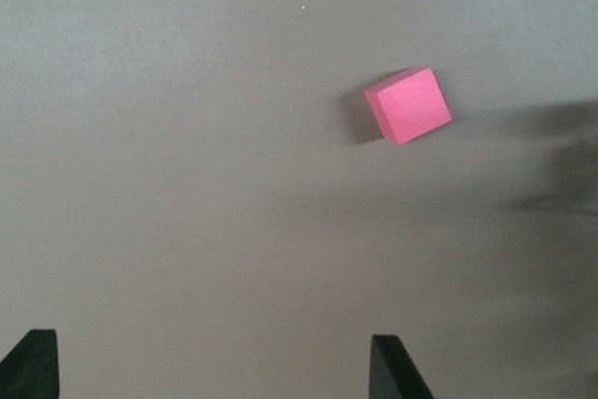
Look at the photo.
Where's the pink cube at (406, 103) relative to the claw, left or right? right
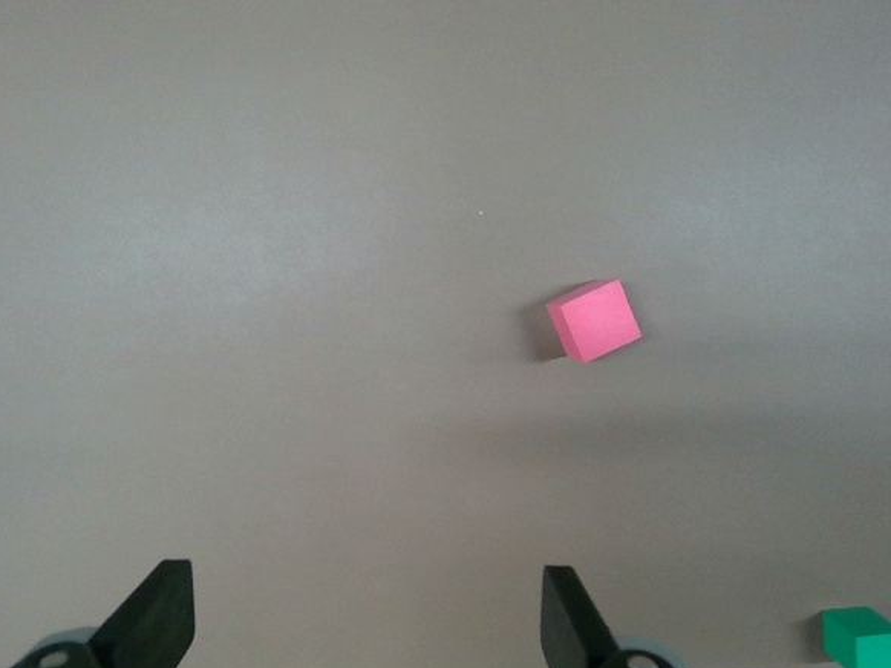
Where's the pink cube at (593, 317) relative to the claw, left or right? right
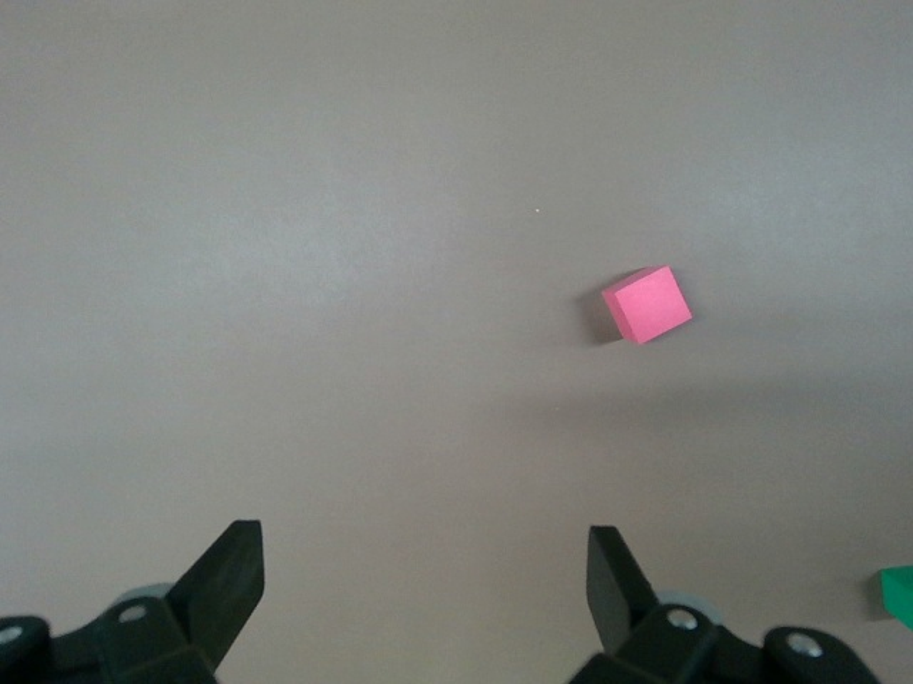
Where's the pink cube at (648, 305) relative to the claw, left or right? right
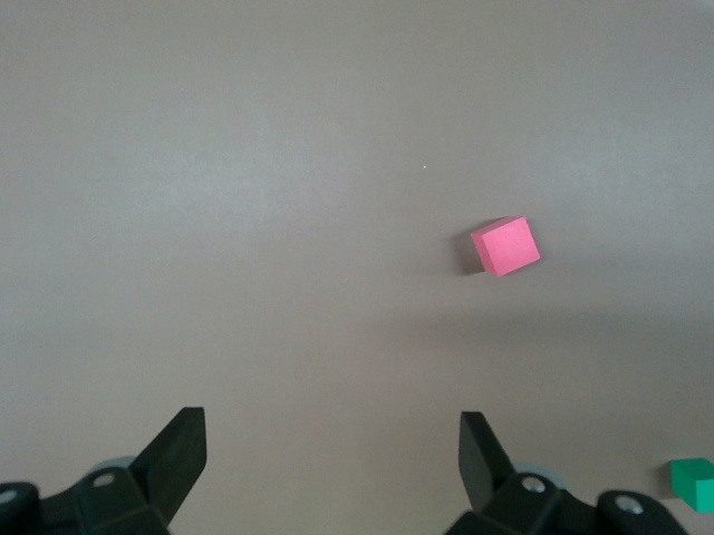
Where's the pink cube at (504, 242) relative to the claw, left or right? right
